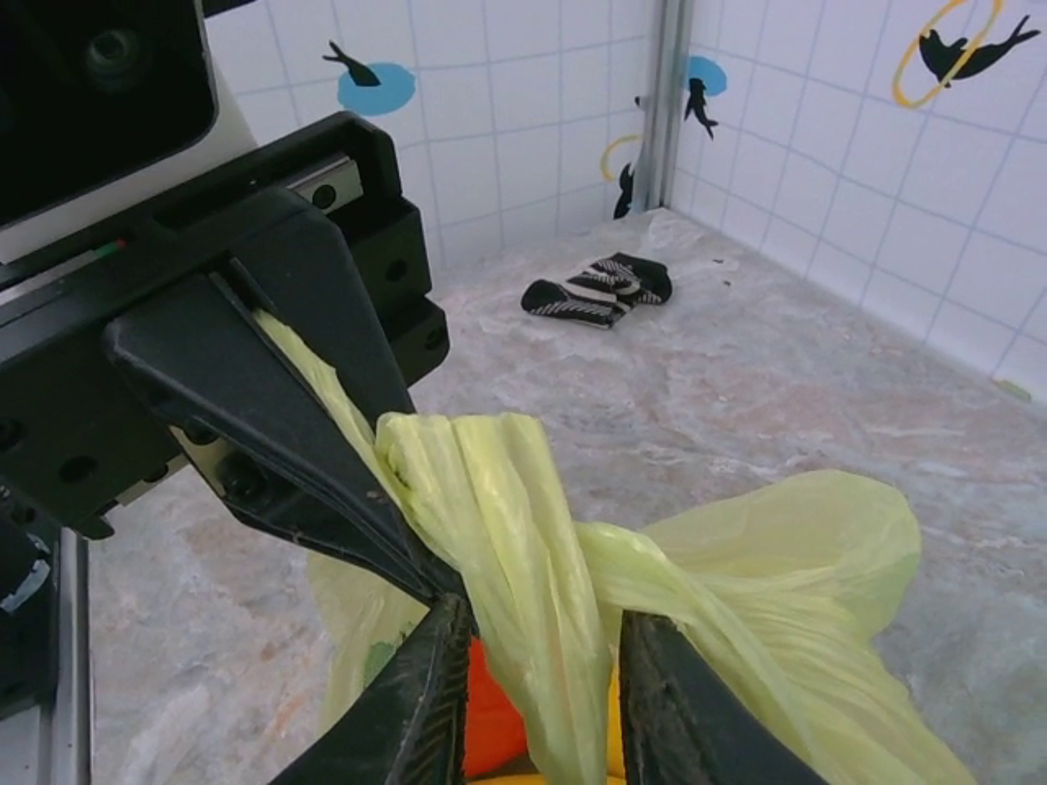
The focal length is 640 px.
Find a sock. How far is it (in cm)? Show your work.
Location: (591, 306)
Opposite edges: (526, 292), (624, 312)
Size in pixels = sqrt((624 - 526)^2 + (312 - 292)^2) = 100 px
Real size ≈ 10.3 cm
Distance = focal length * real size / size in pixels = 640 * 10.3 / 100 = 65.9 cm
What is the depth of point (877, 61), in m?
0.593
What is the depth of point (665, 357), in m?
0.604
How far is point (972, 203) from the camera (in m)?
0.561
